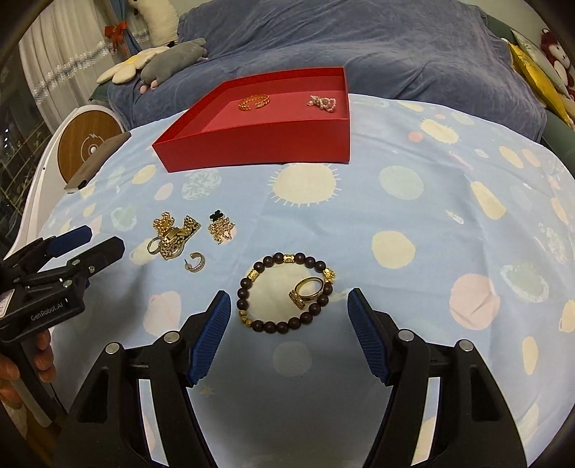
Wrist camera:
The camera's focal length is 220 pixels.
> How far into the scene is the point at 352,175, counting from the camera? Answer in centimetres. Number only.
20.3
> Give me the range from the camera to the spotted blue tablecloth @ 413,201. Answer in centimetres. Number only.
17.4
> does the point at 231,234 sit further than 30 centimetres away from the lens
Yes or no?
no
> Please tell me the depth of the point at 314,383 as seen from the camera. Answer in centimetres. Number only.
10.8
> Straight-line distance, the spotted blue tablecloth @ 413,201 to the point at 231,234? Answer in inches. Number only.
6.4
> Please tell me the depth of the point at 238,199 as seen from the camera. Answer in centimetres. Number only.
20.9
